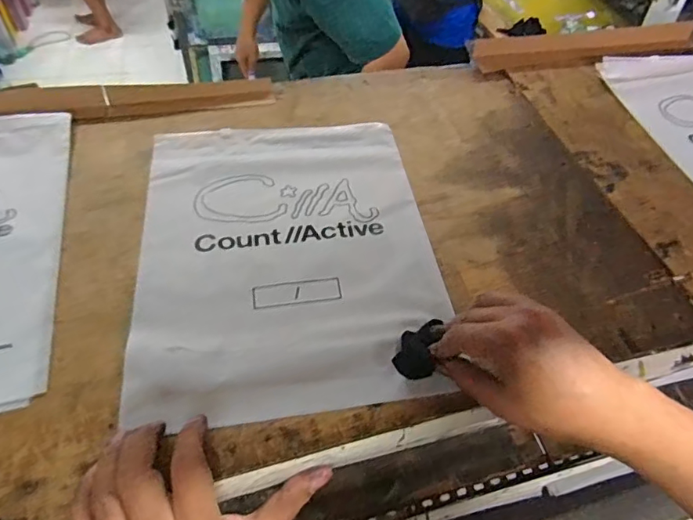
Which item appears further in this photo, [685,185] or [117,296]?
[685,185]

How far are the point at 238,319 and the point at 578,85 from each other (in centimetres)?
55.6

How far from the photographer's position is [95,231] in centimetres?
48.3

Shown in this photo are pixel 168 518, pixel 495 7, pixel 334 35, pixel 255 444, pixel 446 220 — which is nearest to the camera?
pixel 168 518

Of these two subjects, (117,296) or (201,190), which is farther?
(201,190)

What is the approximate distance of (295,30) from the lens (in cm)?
114.9

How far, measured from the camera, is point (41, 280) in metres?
0.453

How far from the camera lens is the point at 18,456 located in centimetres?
36.0

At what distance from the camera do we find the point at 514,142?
1.937 feet

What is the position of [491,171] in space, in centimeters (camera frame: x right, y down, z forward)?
(16.3, -9.9, 55.7)

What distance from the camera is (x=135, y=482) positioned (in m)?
0.322

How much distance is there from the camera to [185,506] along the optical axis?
1.064 ft

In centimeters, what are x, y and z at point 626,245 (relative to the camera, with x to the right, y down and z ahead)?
(28.6, -1.5, 49.5)

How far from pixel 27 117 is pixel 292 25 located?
69.8 centimetres

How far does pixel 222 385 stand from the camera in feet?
1.275

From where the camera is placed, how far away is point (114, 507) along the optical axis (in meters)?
0.319

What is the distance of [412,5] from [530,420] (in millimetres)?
1711

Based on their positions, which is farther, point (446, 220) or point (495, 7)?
point (495, 7)

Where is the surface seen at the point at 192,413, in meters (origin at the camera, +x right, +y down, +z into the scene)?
(-0.111, 0.111, 0.376)

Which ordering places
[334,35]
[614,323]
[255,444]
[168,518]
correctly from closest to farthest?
[168,518]
[255,444]
[614,323]
[334,35]

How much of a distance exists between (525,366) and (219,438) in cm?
21.9

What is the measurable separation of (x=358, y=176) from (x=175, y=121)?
233 mm

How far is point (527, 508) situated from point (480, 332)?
846 millimetres
